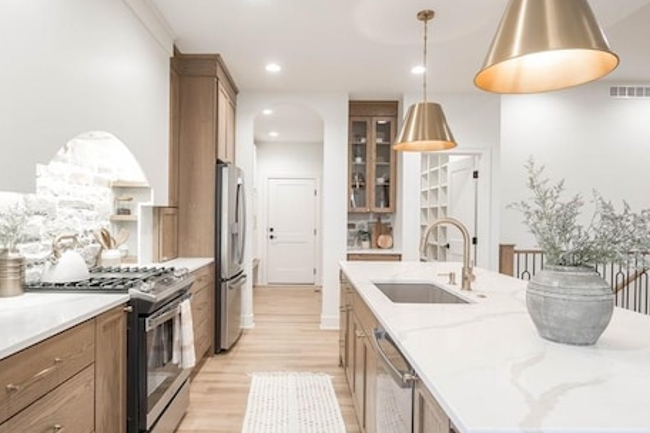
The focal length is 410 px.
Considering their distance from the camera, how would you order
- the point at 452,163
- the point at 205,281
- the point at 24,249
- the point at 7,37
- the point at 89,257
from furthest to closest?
the point at 452,163, the point at 205,281, the point at 89,257, the point at 24,249, the point at 7,37

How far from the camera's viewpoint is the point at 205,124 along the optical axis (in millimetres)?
3759

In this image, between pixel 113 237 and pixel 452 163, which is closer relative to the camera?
pixel 113 237

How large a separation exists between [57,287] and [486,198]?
4392 millimetres

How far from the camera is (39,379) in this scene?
4.23ft

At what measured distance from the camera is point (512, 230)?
5286mm

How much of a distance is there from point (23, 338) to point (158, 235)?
2.20 m

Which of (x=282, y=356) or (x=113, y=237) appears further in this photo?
(x=282, y=356)

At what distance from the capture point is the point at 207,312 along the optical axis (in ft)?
11.6

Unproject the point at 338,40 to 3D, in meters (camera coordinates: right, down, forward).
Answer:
(0.11, -1.46, 3.37)

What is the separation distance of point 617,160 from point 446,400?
5780 millimetres

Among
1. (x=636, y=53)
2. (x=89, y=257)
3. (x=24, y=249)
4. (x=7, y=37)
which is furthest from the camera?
(x=636, y=53)

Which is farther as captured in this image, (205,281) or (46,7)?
(205,281)

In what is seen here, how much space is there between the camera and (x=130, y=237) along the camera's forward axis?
10.0 feet

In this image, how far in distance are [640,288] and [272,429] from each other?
16.3 ft

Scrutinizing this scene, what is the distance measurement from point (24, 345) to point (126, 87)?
1.76 metres

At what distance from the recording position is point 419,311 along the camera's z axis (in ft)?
5.36

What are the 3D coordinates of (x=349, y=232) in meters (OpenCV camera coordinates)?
(0.34, 0.23, 5.68)

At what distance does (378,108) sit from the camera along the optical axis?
17.1ft

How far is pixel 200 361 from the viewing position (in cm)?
341

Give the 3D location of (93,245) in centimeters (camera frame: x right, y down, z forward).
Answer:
(-150, 19, 258)

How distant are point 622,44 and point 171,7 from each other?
416 centimetres

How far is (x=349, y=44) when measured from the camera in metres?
3.46
